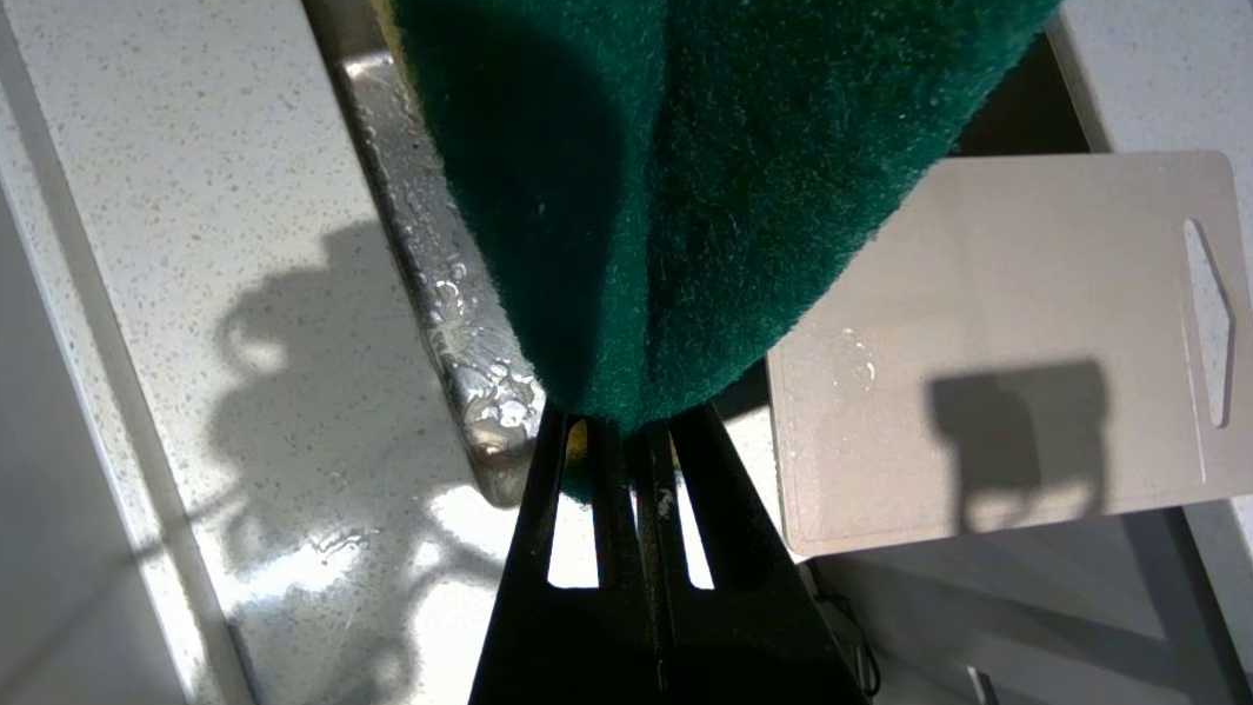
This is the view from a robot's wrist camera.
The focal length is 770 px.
width across the cutting board (meters)	0.218
the cutting board z distance from camera (meters)	0.443
